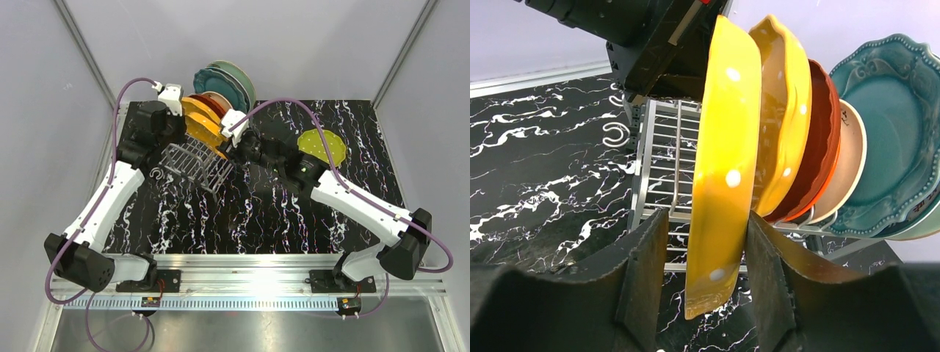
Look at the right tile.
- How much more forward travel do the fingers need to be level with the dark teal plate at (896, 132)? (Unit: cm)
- 12 centimetres
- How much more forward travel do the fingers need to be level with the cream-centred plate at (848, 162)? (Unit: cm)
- 11 centimetres
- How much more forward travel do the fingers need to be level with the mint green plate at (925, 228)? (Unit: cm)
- 5 centimetres
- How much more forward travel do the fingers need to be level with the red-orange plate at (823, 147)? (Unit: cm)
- 9 centimetres
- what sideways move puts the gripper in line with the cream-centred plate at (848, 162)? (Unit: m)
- 0.14 metres right
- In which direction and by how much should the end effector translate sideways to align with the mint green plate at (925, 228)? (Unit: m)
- 0.20 metres right
